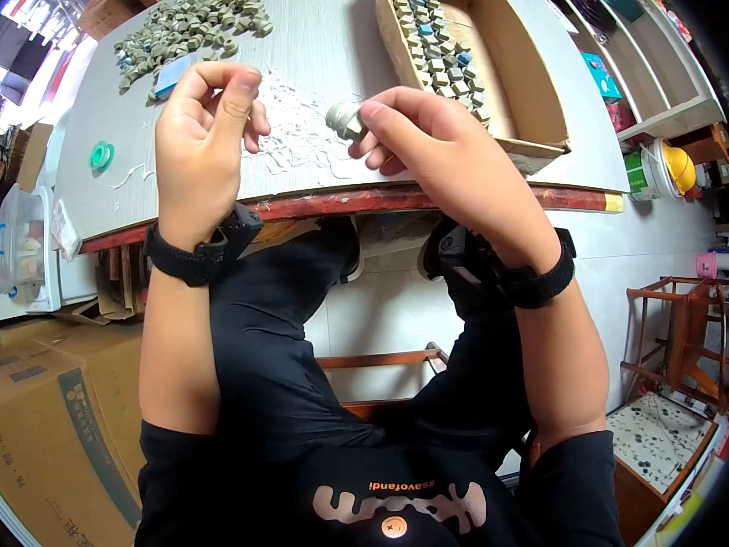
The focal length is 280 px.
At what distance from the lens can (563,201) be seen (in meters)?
0.355

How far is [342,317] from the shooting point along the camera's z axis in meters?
0.964

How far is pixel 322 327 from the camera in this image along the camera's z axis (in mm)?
937

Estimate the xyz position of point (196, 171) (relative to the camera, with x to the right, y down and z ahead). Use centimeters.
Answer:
(-9.3, -5.8, 12.9)

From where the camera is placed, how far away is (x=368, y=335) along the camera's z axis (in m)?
0.974

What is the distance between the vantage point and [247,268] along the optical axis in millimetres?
303

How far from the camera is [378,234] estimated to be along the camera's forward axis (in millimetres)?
698

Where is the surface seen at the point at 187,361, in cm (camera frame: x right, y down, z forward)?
(-13.2, 6.7, 17.3)

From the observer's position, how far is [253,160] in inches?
12.54

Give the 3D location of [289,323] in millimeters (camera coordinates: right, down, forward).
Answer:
(-86, 57, 310)

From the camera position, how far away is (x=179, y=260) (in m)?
0.156

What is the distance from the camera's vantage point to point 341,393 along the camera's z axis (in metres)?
0.942
